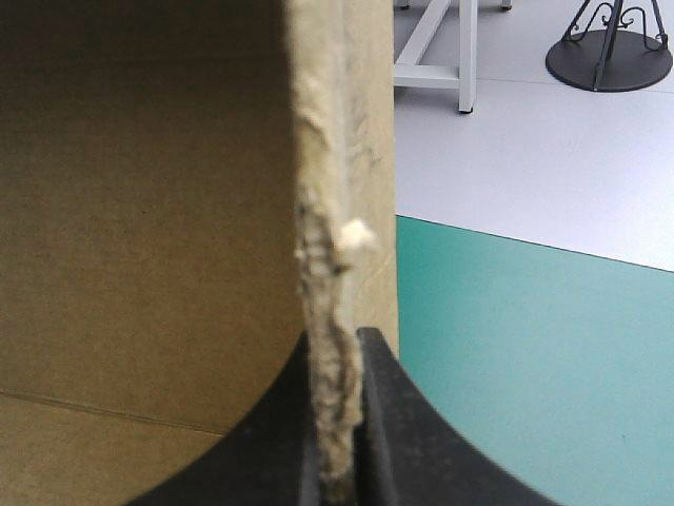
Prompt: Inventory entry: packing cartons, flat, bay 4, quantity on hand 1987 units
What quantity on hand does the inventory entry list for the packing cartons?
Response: 1987 units

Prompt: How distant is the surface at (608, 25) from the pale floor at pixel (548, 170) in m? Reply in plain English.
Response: Looks like 1.04 m.

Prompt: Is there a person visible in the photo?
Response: No, nobody is visible.

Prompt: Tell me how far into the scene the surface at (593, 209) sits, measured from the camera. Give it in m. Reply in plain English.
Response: Roughly 1.78 m.

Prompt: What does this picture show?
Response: A blurry brown, cardboard-like panel with a worn edge fills the left side up close, with dark gripper parts at the bottom, a green surface on the right, and a pale floor with white metal legs and a round black stand base behind.

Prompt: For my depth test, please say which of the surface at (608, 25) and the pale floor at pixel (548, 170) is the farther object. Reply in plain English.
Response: The surface at (608, 25), by depth.

